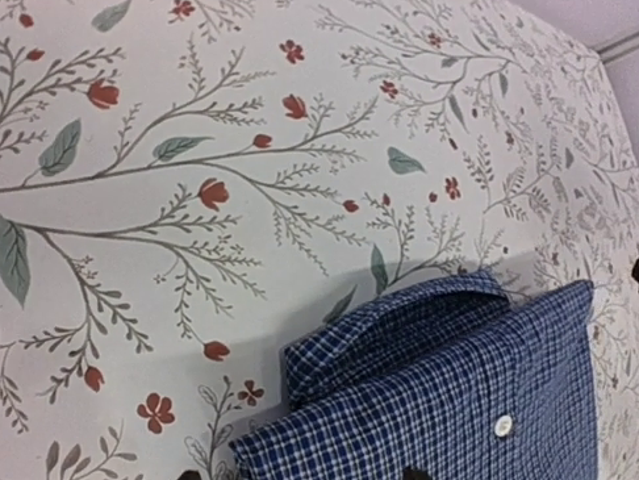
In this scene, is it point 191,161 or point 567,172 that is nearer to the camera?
point 191,161

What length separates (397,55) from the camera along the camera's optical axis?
0.306m

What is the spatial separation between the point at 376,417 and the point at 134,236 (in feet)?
0.434

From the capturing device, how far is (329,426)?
0.170 meters

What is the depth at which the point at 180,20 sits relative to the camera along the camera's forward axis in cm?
22.1

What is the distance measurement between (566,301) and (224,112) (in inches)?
10.21

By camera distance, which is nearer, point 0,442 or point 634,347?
point 0,442

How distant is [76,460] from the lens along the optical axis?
15.2cm

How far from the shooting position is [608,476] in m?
0.371

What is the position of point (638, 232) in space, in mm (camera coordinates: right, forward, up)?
(443, 516, 17)

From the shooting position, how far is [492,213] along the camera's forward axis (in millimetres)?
323

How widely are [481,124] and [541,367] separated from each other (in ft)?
0.644

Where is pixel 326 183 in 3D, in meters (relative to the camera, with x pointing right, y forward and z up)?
(0.004, 0.248, 0.031)

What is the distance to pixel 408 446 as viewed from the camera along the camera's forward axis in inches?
7.27

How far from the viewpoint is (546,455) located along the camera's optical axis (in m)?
0.261

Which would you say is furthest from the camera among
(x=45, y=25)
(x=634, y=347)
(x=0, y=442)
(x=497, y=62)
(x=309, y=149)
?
(x=634, y=347)

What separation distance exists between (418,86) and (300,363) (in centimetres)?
21.8

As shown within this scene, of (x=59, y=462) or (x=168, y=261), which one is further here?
(x=168, y=261)

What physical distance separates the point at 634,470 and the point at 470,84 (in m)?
0.498

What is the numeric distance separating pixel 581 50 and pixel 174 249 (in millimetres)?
645

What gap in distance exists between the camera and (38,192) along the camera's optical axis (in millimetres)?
168

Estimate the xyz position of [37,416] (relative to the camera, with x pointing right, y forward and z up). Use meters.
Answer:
(-0.115, 0.148, -0.071)

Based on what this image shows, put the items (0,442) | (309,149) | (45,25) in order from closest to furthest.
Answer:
(0,442)
(45,25)
(309,149)
